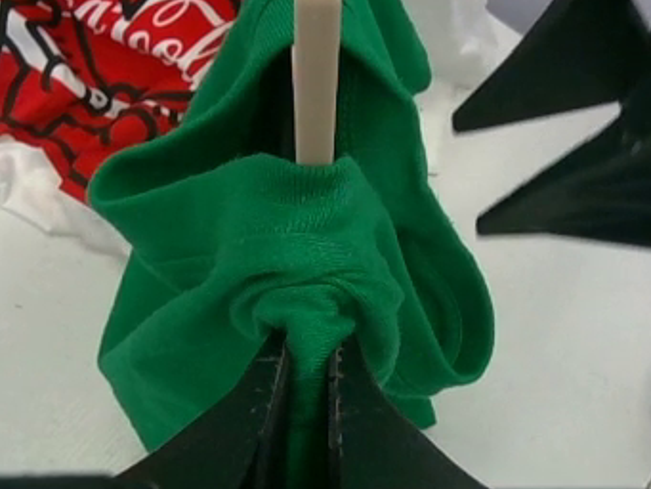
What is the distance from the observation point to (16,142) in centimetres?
54.1

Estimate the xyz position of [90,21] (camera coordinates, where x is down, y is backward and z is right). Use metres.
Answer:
(-0.159, -0.538, -0.168)

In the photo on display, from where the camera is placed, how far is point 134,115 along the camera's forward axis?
1.746ft

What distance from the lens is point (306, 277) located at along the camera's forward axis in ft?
0.464

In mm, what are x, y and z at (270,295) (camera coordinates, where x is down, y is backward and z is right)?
(10, -144, -11)

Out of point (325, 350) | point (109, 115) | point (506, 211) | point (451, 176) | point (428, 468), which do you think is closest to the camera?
point (428, 468)

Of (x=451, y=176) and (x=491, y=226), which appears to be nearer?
(x=491, y=226)

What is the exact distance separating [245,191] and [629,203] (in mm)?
202

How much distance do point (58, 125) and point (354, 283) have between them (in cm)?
47.2

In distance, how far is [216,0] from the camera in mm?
539

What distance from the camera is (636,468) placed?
0.560 meters

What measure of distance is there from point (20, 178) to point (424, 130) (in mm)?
335

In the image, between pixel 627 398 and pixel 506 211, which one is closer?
pixel 506 211

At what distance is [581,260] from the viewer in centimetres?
64.4

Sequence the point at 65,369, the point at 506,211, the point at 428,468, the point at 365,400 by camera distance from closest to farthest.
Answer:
the point at 428,468 → the point at 365,400 → the point at 506,211 → the point at 65,369

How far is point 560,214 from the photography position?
1.009ft

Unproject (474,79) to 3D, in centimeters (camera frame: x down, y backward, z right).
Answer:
(-15.4, -69.3, 13.9)

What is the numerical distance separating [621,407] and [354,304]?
1.672 ft

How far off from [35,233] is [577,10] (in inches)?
15.23

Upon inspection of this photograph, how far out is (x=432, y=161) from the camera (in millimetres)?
652

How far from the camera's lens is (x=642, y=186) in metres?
0.292

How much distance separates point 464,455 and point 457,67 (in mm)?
337

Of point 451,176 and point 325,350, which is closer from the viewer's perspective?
point 325,350
